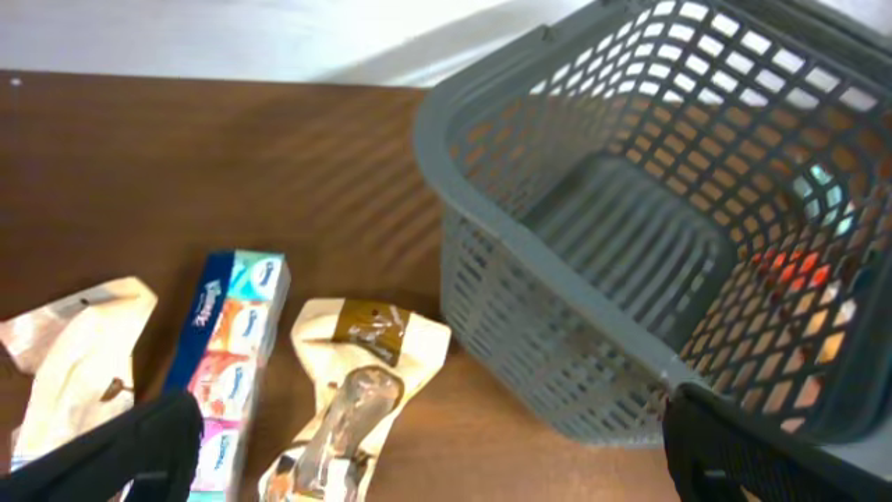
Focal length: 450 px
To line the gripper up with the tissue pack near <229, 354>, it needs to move 191 mm to the left.
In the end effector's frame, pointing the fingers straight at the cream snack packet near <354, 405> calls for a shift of 82 mm to the left and 229 mm down.
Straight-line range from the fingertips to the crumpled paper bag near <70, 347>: 428 mm.
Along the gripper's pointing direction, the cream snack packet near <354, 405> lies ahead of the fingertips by 232 mm.
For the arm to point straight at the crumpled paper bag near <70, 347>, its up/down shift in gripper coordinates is 167 mm down.
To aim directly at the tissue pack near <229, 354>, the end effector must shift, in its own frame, down.
